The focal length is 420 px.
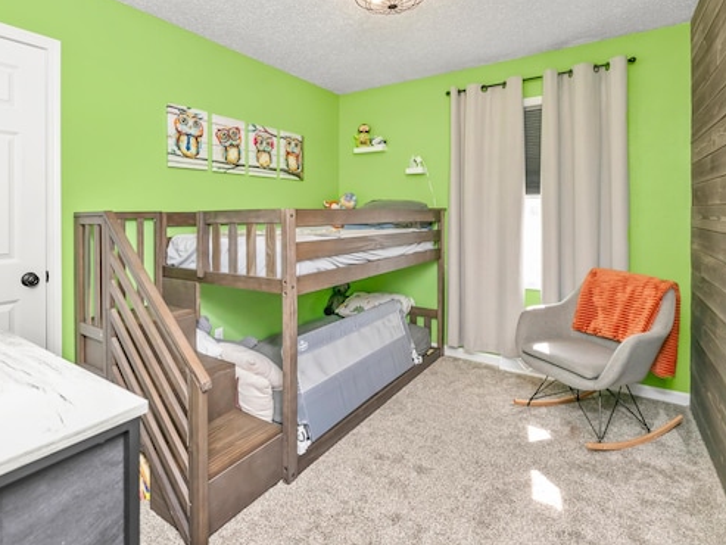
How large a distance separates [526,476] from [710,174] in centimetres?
179

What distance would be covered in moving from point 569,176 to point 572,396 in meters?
1.51

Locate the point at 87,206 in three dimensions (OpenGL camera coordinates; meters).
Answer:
(-1.50, 0.36, -2.14)

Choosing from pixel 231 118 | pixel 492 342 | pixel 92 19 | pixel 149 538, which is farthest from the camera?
pixel 492 342

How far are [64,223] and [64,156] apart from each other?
1.13ft

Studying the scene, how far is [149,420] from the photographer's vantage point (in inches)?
63.9

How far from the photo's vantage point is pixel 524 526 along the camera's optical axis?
1766 mm

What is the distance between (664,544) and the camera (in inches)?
67.6

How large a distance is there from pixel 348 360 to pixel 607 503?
1.37 meters

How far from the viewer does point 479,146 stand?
11.2 feet

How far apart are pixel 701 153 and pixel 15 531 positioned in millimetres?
3258

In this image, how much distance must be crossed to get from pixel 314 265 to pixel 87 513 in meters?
1.48

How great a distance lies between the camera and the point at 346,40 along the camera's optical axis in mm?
2845

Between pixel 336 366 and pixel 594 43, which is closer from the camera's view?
pixel 336 366

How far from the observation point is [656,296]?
8.49 feet

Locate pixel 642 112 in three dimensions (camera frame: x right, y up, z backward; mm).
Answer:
(1826, 1061, -2964)

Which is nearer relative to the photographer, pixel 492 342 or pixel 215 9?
pixel 215 9

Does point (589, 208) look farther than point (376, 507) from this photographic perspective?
Yes

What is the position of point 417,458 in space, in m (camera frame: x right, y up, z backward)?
(0.26, -0.94, -2.19)

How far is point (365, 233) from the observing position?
2.69m

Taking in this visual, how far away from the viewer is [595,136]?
3.04 meters

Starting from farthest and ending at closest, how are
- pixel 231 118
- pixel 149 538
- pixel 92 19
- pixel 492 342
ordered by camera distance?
1. pixel 492 342
2. pixel 231 118
3. pixel 92 19
4. pixel 149 538

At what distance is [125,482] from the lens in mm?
783
